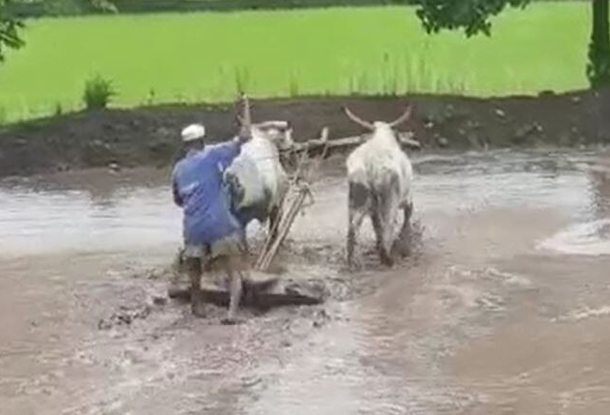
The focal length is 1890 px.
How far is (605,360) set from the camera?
43.8 ft

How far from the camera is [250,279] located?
15022mm

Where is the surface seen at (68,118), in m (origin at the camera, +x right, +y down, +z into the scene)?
(-3.16, -1.20, 25.28)

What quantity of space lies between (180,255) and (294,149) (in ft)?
5.52

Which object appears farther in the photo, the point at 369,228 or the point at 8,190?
the point at 8,190

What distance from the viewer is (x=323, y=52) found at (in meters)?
37.5

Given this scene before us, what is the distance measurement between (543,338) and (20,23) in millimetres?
11496

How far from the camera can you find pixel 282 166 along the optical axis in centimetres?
1699

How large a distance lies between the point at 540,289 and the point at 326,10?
32.1 metres

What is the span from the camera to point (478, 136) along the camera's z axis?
25.4m

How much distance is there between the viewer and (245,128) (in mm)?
14770

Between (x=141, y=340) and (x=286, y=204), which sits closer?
(x=141, y=340)

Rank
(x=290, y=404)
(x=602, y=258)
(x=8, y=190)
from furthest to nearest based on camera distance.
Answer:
(x=8, y=190) > (x=602, y=258) > (x=290, y=404)

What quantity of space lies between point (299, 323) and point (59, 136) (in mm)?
10783

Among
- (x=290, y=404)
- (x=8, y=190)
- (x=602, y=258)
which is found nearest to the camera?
(x=290, y=404)

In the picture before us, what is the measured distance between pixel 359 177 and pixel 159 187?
6307 millimetres

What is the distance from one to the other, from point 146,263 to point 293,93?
34.7 feet

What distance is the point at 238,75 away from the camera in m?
31.4

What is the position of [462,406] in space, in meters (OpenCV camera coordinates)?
(1.02, 1.29, 12.26)

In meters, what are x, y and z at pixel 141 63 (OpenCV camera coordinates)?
(-3.11, -2.75, 36.09)

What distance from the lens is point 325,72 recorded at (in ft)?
111

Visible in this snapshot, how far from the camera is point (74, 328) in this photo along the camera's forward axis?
14751 millimetres
